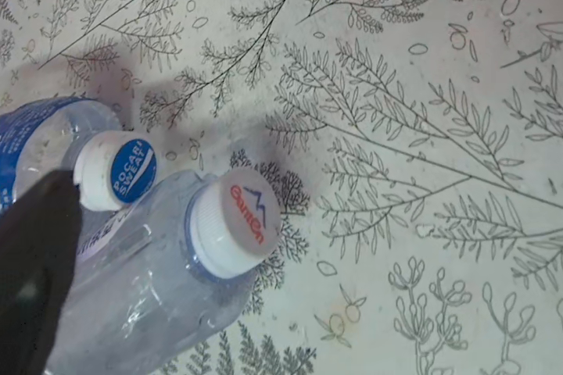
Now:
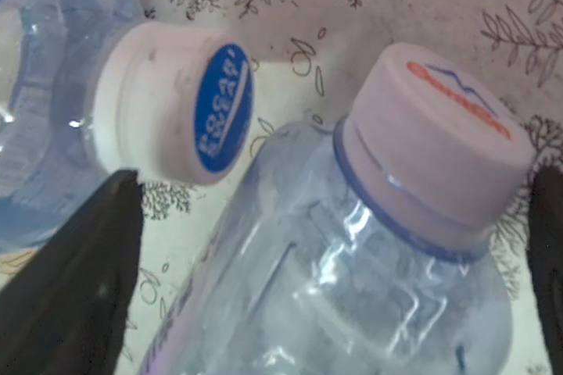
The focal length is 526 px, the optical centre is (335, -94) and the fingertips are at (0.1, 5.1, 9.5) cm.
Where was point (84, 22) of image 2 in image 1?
[81, 131]
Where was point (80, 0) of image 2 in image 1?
[81, 121]
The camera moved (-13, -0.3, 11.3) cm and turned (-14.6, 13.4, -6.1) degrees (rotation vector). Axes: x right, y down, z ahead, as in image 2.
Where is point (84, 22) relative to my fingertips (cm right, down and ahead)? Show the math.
Match in image 1: (81, 131)
Lens distortion: small
With the camera's turn undone = (81, 131) rotated by (14.6, -13.4, 6.1) degrees = (-86, -29)
Disparity in x = -86 - 84 = -170 px
Pixels from centre = -86 - 335 = -421 px
Depth = (focal length * move right - pixels from centre * move ahead) / disparity = (526 * (-13) - (-421) * 11.3) / (-170) = (-6838 - (-4757.3)) / (-170) = -2080.7 / (-170) = 12.2 cm
Right of the camera ≈ -5.8 cm
Down from the camera ≈ 2.5 cm
From the fingertips = (right, down, depth) - fingertips = (-5.8, 2.5, 12.2) - (0.1, 5.1, 9.5) = (-5.9, -2.6, 2.7) cm
Would closing now pinch that exact spot? no
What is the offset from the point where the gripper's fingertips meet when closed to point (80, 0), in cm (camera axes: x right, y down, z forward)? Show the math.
Match in image 1: (81, 121)
Lens distortion: small
With the camera's turn undone = (81, 121) rotated by (14.6, -13.4, 6.1) degrees = (-86, -39)
Disparity in x = -86 - 80 = -166 px
Pixels from centre = -86 - 335 = -421 px
Depth = (focal length * move right - pixels from centre * move ahead) / disparity = (526 * (-13) - (-421) * 11.3) / (-166) = (-6838 - (-4757.3)) / (-166) = -2080.7 / (-166) = 12.5 cm
Right of the camera = (x - centre x) * depth / focal length = (80 - 335) * 12.5 / 526 = -6.1 cm
Down from the camera = (y - centre y) * depth / focal length = (0 - (-94)) * 12.5 / 526 = 2.2 cm
From the fingertips = (right, down, depth) - fingertips = (-6.1, 2.2, 12.5) - (0.1, 5.1, 9.5) = (-6.2, -2.9, 3.0) cm
Would closing now pinch that exact spot? no
